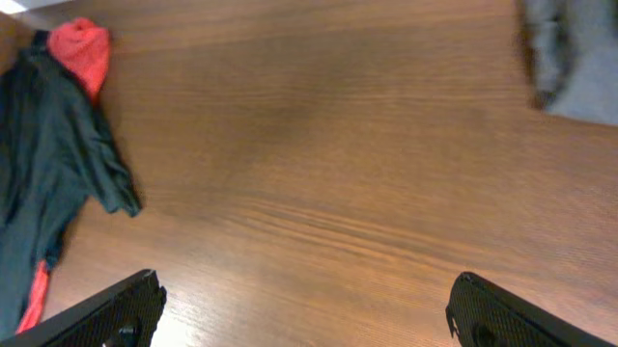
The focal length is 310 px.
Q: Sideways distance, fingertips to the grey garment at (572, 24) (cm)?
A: 22.7 centimeters to the right.
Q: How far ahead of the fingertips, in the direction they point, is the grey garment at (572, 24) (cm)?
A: ~22.6 centimeters.
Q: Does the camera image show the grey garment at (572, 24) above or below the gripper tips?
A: Above.
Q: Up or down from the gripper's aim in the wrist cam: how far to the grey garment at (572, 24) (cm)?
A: 7.6 centimeters up.
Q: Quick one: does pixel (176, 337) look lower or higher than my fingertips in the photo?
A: Lower.
